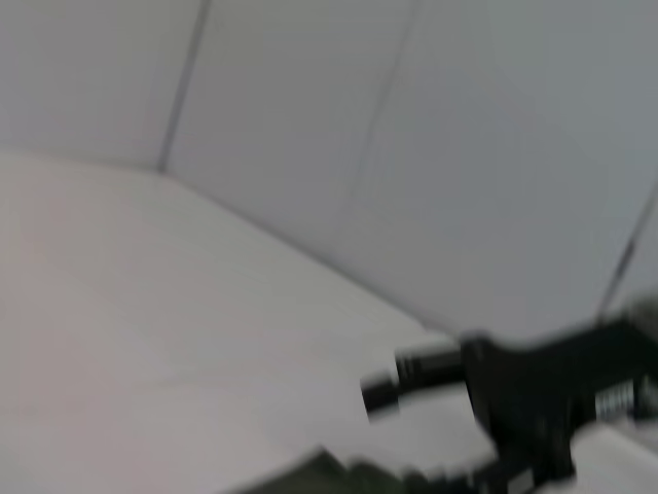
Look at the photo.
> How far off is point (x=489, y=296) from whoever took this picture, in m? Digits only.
0.791
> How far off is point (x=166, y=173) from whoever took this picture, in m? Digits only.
1.081
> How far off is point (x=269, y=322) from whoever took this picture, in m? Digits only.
0.623
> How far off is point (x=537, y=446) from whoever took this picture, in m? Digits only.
0.303
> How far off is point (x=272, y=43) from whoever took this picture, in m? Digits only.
0.967
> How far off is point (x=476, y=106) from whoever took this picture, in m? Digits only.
0.800
